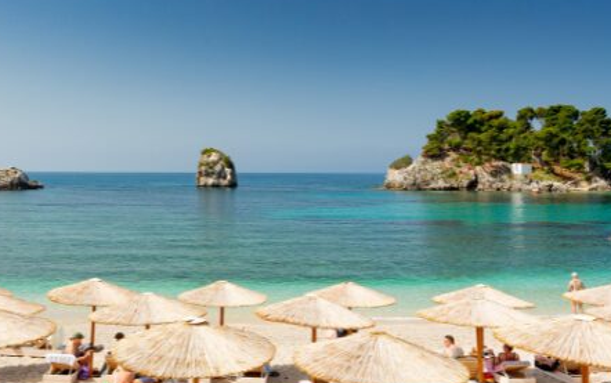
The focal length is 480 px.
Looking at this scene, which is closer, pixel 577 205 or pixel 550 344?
pixel 550 344

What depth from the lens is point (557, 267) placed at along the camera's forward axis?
92.9ft

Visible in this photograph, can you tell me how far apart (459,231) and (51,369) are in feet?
125

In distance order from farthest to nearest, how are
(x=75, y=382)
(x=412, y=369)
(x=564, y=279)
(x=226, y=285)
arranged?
(x=564, y=279) > (x=226, y=285) > (x=75, y=382) > (x=412, y=369)

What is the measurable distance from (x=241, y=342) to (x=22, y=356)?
7.80m

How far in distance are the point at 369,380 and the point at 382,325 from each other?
1029 centimetres

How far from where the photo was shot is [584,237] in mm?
40790

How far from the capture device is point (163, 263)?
26.6m

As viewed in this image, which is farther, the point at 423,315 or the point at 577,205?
the point at 577,205

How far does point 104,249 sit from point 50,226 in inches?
641

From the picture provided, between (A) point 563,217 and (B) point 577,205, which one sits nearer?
(A) point 563,217

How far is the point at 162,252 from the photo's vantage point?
30147 mm

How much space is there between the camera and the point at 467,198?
84331mm

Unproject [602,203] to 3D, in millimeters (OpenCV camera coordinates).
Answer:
(38935, 1547, 72832)

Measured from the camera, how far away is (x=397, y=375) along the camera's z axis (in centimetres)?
587

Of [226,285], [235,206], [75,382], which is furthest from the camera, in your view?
[235,206]

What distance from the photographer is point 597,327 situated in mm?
6907

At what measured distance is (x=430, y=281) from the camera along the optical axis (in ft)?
79.2

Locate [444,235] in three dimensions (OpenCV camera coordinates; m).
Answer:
(10.49, 3.44, 40.54)

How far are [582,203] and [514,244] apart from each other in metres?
42.9

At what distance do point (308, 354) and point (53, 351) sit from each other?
7929 mm

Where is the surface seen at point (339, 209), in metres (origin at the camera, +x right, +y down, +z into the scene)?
(4.00, 2.39, 66.59)

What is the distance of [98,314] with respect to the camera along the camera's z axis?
963 centimetres
